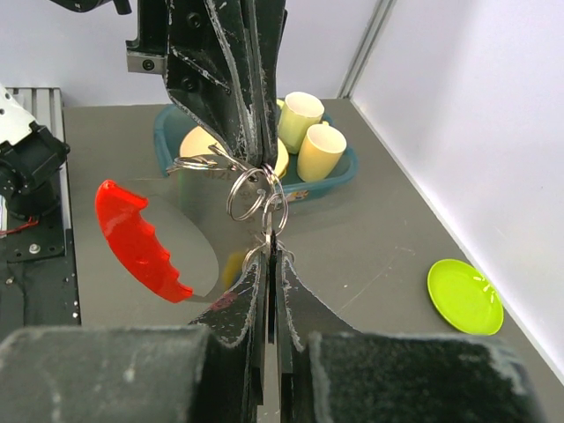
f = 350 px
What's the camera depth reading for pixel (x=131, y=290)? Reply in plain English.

I'd estimate 50.0 centimeters.

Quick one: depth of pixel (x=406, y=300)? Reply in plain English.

Estimated at 61.3 centimeters.

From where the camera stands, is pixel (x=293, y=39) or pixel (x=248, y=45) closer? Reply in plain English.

Should be pixel (x=248, y=45).

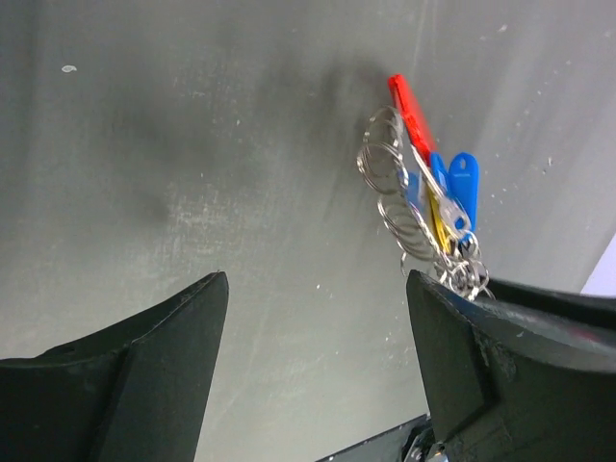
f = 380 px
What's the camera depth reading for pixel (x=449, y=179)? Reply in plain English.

I'd estimate 19.3 centimeters.

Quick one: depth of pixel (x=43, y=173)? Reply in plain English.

Estimated at 13.3 centimeters.

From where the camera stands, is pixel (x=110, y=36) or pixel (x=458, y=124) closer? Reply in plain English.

Should be pixel (x=110, y=36).

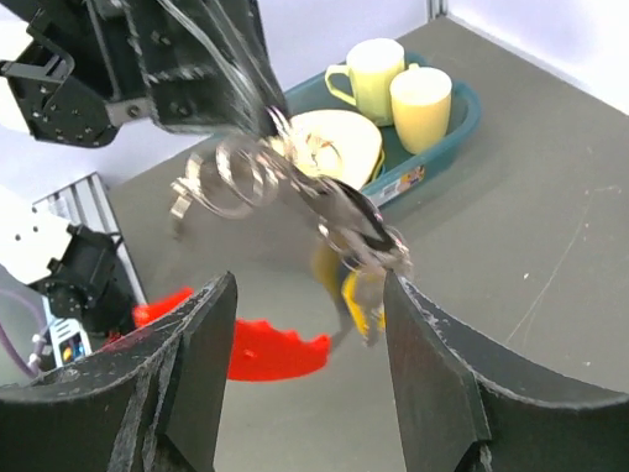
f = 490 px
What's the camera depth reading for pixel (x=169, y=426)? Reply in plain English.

I'd estimate 8.5 centimeters.

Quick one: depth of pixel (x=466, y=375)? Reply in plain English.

Estimated at 7.8 centimeters.

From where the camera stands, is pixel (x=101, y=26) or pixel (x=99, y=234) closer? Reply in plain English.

Should be pixel (x=101, y=26).

